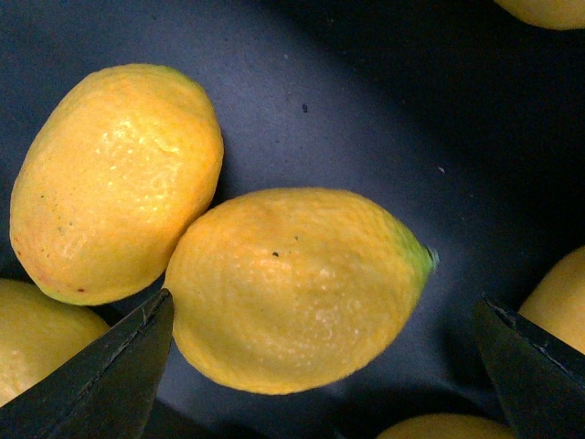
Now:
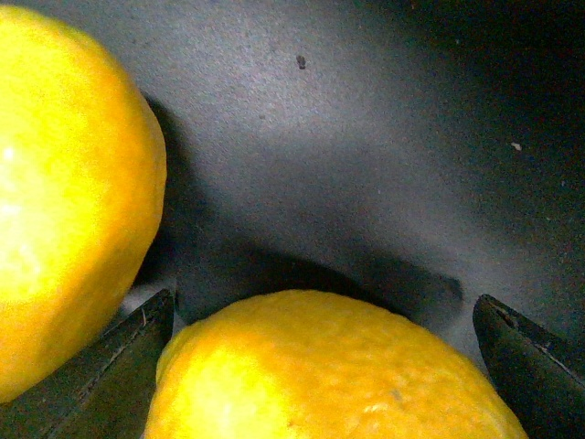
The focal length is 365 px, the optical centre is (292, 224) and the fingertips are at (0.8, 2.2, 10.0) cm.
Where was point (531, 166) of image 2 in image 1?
[451, 183]
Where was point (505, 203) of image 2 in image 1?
[436, 207]
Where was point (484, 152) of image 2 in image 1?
[422, 172]
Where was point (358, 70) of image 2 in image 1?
[340, 115]
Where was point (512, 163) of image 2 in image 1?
[439, 180]
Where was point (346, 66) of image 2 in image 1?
[333, 112]
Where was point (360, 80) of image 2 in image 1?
[342, 122]
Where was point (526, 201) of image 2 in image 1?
[449, 207]
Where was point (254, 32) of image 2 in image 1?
[276, 87]
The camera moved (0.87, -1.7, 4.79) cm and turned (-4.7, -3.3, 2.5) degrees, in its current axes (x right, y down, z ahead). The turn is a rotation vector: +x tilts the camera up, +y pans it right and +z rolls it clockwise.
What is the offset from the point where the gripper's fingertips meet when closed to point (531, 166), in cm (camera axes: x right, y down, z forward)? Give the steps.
Match in image 1: (451, 183)
Lens distortion: small
Corrected for the turn = (451, 183) rotated by (4.7, 3.3, -2.5) degrees = (476, 143)
Shift in x = 476 - 531 = -55 px
Pixels from centre = 476 - 292 = 184 px
Depth = (focal length * move right - pixels from centre * move ahead) / shift = (365 * 0.87 - 184 * 4.79) / (-55) = (317.55 - 881.36) / (-55) = -563.81 / (-55) = 10.3 cm
Right of the camera = (x - centre x) * depth / focal length = (531 - 292) * 10.3 / 365 = 6.7 cm
Down from the camera = (y - centre y) * depth / focal length = (166 - 224) * 10.3 / 365 = -1.6 cm
Offset = (right, down, depth) - fingertips = (6.7, -1.6, 10.3) - (0.8, 2.2, 10.0) = (5.9, -3.8, 0.3) cm
If I closed now, would that point be between the fingertips? no
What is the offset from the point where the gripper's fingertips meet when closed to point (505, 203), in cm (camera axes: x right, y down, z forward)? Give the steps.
Match in image 1: (436, 207)
Lens distortion: small
Corrected for the turn = (436, 207) rotated by (4.7, 3.3, -2.5) degrees = (461, 169)
Shift in x = 461 - 505 = -44 px
Pixels from centre = 461 - 292 = 169 px
Depth = (focal length * move right - pixels from centre * move ahead) / shift = (365 * 0.87 - 169 * 4.79) / (-44) = (317.55 - 809.51) / (-44) = -491.96 / (-44) = 11.2 cm
Right of the camera = (x - centre x) * depth / focal length = (505 - 292) * 11.2 / 365 = 6.5 cm
Down from the camera = (y - centre y) * depth / focal length = (203 - 224) * 11.2 / 365 = -0.6 cm
Offset = (right, down, depth) - fingertips = (6.5, -0.6, 11.2) - (0.8, 2.2, 10.0) = (5.7, -2.8, 1.2) cm
If I closed now, would that point be between the fingertips? no
